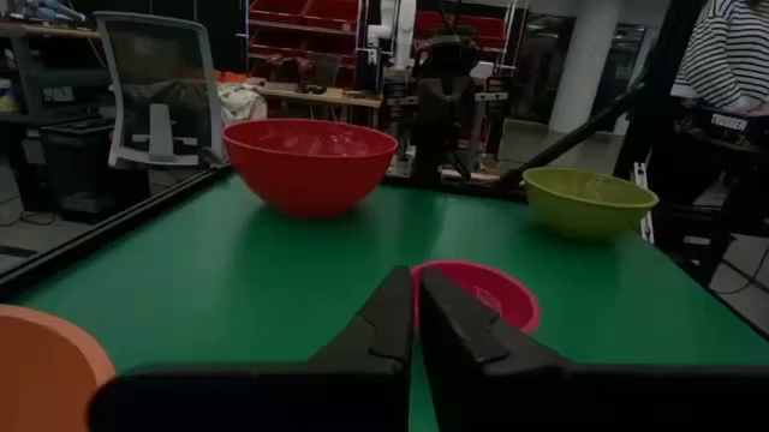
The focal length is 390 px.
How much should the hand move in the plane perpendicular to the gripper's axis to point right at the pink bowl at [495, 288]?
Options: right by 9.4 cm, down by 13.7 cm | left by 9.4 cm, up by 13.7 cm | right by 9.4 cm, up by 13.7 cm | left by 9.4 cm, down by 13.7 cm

right by 9.4 cm, down by 13.7 cm

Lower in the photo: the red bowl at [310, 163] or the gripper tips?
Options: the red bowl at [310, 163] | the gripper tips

the gripper tips

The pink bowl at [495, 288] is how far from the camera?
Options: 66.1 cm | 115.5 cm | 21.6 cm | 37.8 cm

37.8 cm

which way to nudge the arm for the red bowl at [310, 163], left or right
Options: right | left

left

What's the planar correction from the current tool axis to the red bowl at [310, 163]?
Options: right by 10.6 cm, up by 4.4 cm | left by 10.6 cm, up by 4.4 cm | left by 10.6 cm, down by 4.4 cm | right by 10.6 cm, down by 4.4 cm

left by 10.6 cm, down by 4.4 cm

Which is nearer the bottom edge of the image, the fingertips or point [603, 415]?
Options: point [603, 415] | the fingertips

point [603, 415]

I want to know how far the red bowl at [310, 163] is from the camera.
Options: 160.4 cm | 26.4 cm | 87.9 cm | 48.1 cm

48.1 cm

